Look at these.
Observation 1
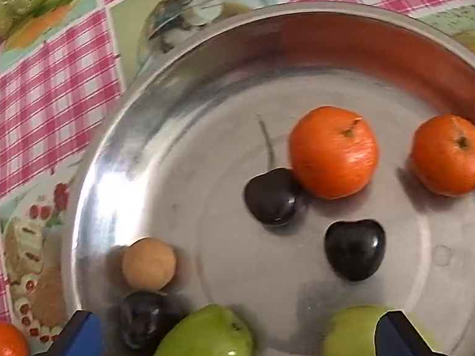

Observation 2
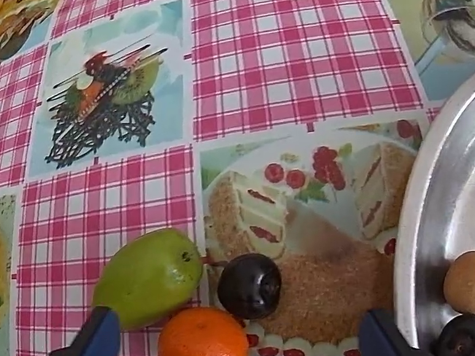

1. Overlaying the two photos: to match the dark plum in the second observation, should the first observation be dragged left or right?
left
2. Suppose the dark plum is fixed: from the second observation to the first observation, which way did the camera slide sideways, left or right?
left
